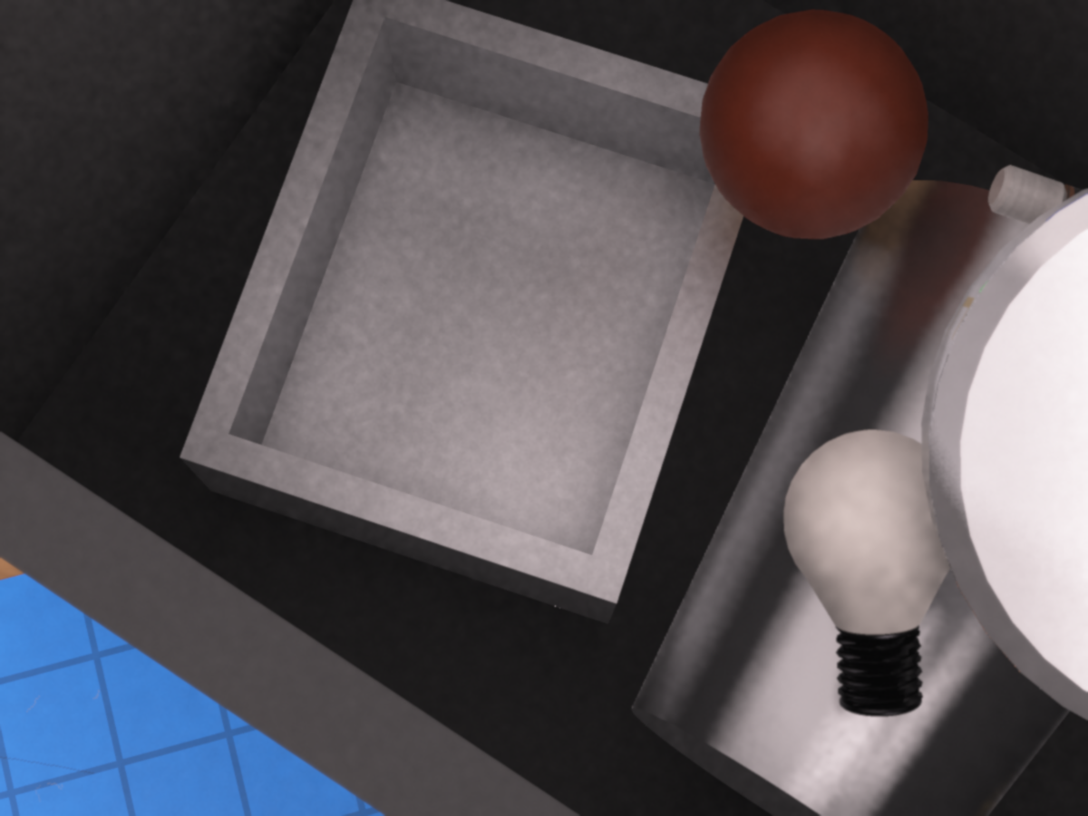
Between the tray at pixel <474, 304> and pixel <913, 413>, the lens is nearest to pixel <913, 413>.
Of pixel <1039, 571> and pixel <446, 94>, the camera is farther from pixel <446, 94>.
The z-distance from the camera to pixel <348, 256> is 43 cm.
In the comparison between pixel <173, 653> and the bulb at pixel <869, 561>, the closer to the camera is pixel <173, 653>.
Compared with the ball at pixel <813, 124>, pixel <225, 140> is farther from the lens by 10 cm.
